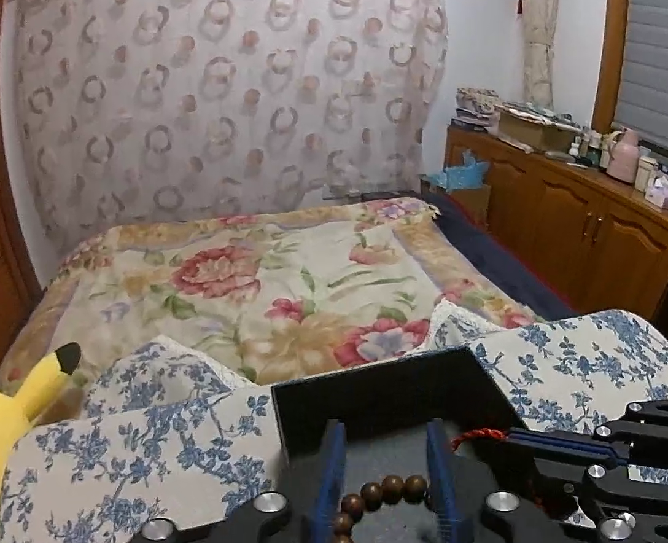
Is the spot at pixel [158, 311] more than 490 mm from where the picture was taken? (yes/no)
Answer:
yes
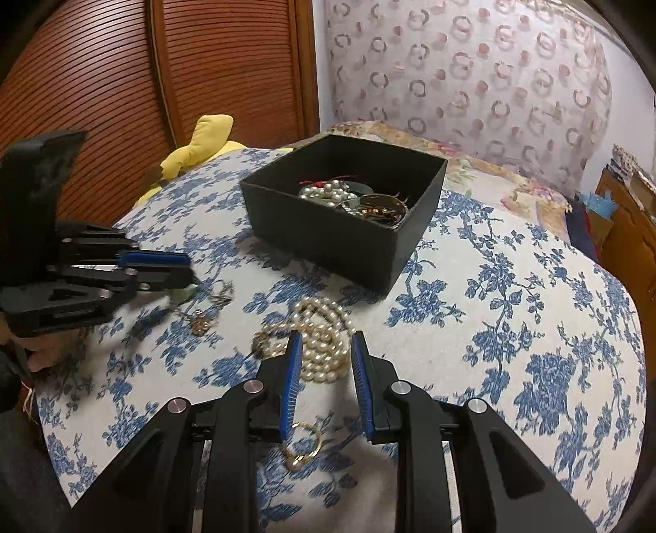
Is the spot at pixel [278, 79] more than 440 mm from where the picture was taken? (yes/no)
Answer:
yes
